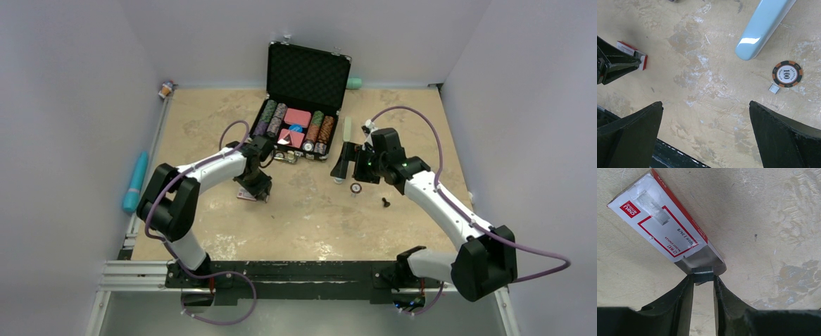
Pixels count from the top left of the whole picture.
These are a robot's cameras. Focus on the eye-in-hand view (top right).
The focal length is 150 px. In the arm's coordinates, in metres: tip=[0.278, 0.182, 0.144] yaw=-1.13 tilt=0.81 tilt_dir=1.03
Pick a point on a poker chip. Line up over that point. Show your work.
Poker chip: at (787, 73)
Where the gripper would land: (744, 90)
Offset right in the picture ≈ 0.064 m
Offset up in the picture ≈ 0.031 m
Picture right, in the arm's axes = (cos(yaw), sin(yaw)) = (cos(-1.13), sin(-1.13)) = (0.427, -0.904)
Picture up, in the arm's axes = (-sin(yaw), cos(yaw)) = (0.904, 0.427)
Move = offset right · picture right + offset up · picture up = 0.064 · (0.427, -0.904) + 0.031 · (0.904, 0.427) = (0.055, -0.045) m
Target = tip + move = (0.278, 0.182) + (0.055, -0.045) = (0.333, 0.137) m
Length of the move = √(0.055² + (-0.045)²) = 0.071 m
Lined up before moving (within 0.02 m)? 0.071 ≥ 0.02, so no
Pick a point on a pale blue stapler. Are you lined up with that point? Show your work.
Pale blue stapler: at (765, 24)
Where the gripper would land: (744, 90)
Offset right in the picture ≈ 0.039 m
Offset up in the picture ≈ 0.092 m
Picture right, in the arm's axes = (cos(yaw), sin(yaw)) = (cos(-1.13), sin(-1.13)) = (0.427, -0.904)
Picture up, in the arm's axes = (-sin(yaw), cos(yaw)) = (0.904, 0.427)
Move = offset right · picture right + offset up · picture up = 0.039 · (0.427, -0.904) + 0.092 · (0.904, 0.427) = (0.100, 0.004) m
Target = tip + move = (0.278, 0.182) + (0.100, 0.004) = (0.378, 0.186) m
Length of the move = √(0.100² + 0.004²) = 0.100 m
Lined up (within 0.02 m)? 0.100 ≥ 0.02, so no
